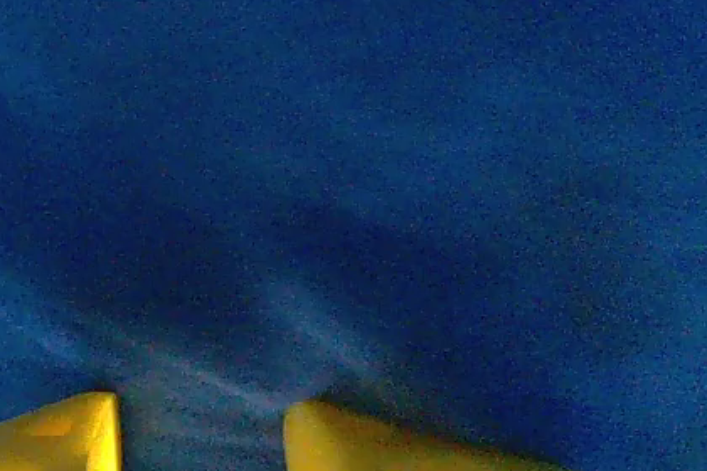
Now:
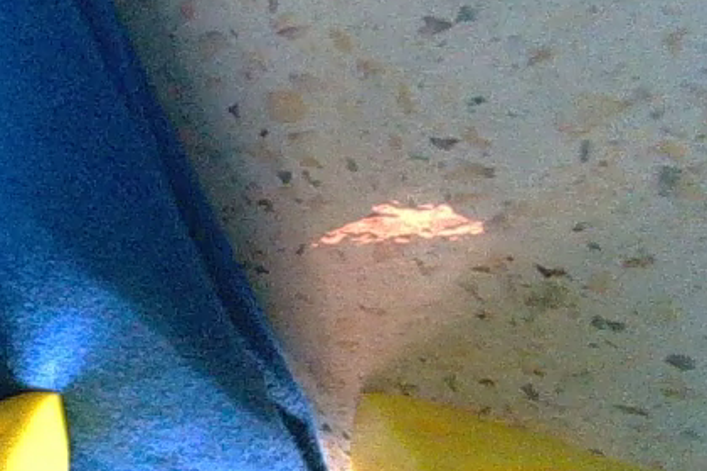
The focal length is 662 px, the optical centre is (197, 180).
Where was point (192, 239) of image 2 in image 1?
moved
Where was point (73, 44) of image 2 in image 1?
out of view
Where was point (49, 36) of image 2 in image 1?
out of view
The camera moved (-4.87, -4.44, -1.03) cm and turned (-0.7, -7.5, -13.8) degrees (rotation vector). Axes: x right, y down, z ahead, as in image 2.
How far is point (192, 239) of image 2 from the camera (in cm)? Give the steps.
Match in image 1: it moved, so can't triangulate
Depth ~ 8.1 cm
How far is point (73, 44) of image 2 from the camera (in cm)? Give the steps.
Match in image 1: out of view, so can't triangulate
Depth ~ 7.2 cm
